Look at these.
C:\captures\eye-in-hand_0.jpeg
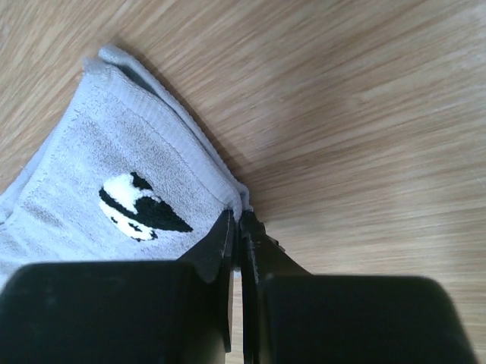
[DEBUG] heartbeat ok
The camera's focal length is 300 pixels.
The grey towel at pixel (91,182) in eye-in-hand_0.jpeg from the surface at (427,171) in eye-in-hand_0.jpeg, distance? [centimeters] 16.6
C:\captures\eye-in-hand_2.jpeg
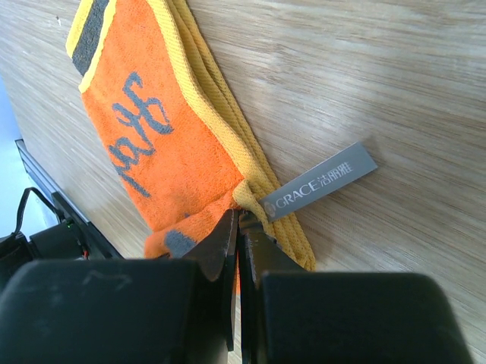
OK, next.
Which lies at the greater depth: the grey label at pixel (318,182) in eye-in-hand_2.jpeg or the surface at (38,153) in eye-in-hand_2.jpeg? surface at (38,153) in eye-in-hand_2.jpeg
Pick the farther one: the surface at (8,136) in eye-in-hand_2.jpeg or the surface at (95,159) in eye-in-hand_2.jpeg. surface at (8,136) in eye-in-hand_2.jpeg
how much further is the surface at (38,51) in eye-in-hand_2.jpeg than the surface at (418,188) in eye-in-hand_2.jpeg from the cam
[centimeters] 21.7
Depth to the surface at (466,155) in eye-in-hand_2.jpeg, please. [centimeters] 8.7
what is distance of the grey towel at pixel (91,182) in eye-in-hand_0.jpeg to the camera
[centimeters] 17.0
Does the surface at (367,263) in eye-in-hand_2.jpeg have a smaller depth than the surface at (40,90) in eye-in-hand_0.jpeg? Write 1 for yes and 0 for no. 1
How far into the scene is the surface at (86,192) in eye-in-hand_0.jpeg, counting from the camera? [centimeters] 17.7
